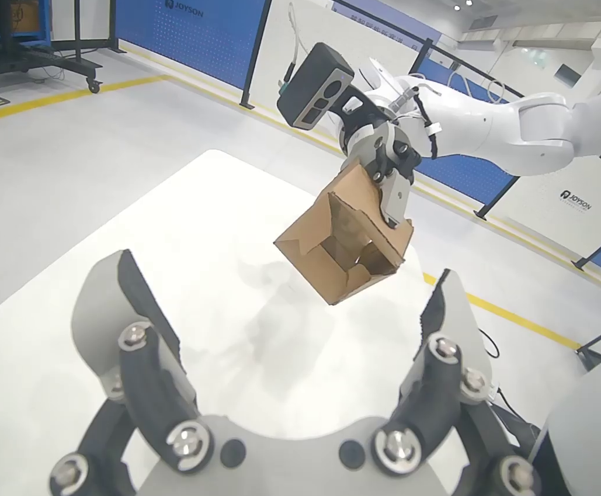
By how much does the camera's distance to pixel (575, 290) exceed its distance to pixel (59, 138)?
roughly 1.09 meters
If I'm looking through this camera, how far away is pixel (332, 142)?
roughly 3.04 meters
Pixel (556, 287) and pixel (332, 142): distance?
roughly 2.58 meters
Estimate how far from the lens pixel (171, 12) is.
roughly 2.62 meters
